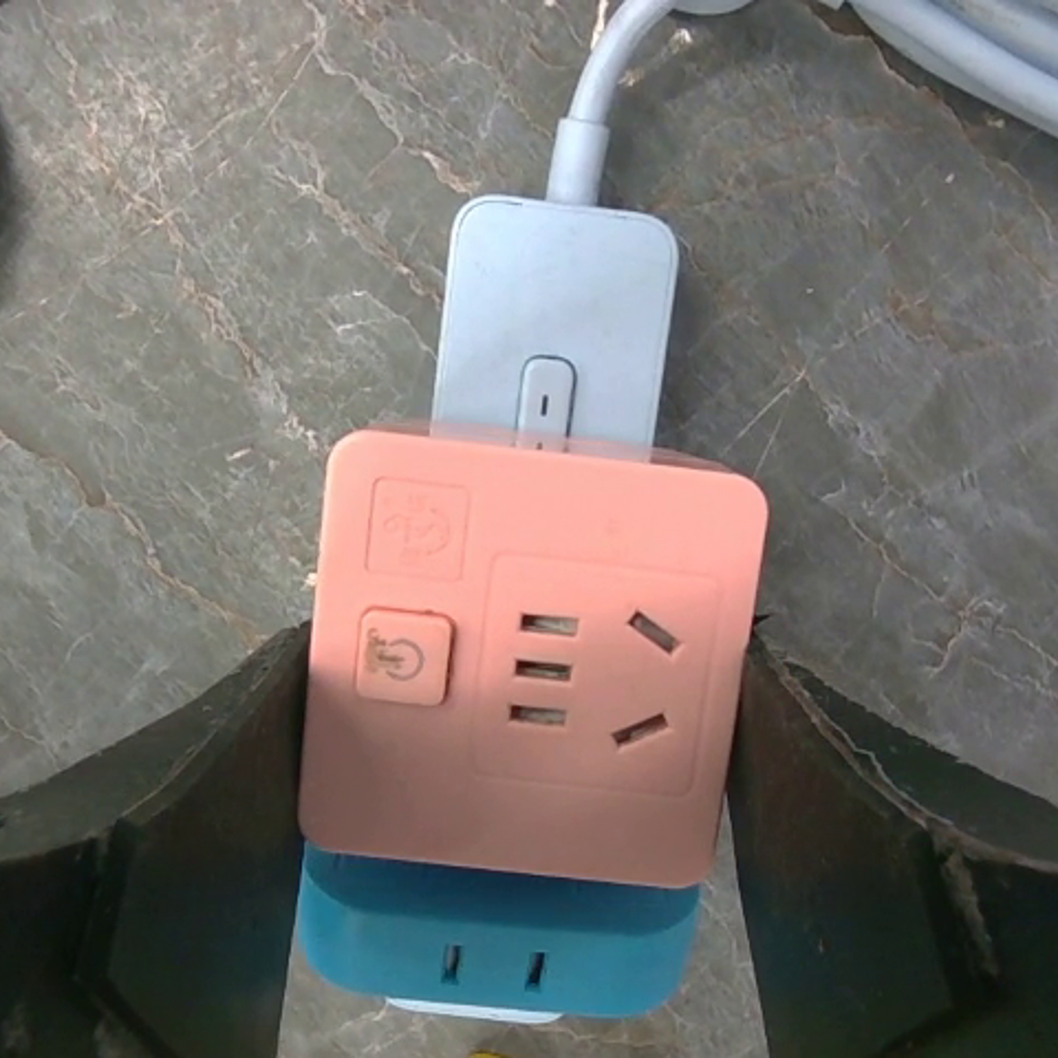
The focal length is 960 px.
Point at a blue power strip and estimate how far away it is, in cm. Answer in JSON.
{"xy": [563, 309], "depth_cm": 18.2}
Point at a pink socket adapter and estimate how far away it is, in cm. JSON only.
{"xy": [538, 640], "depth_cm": 12.8}
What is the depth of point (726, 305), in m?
0.208
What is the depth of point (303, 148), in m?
0.203
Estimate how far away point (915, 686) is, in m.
0.223
